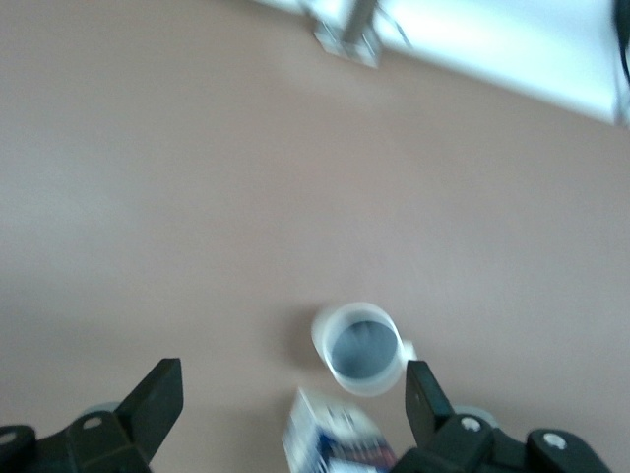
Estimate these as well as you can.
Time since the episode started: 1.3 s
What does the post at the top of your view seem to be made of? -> Metal, by the look of it
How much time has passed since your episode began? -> 1.3 s
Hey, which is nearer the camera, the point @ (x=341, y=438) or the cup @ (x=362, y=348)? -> point @ (x=341, y=438)
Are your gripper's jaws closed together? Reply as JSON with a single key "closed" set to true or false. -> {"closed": false}
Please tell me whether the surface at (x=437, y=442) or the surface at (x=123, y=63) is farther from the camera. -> surface at (x=123, y=63)
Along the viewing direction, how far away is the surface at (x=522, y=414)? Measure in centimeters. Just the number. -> 51.1
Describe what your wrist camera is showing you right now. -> I'm looking at a plain beige-pink surface, with the dark jaws of my gripper at the bottom left and bottom right. Close to the right jaw there are a white cup with a greyish inside and a blurry white box with blue and red printing. At the top there is a bright white area, with a metal post or bracket standing at the surface's edge.
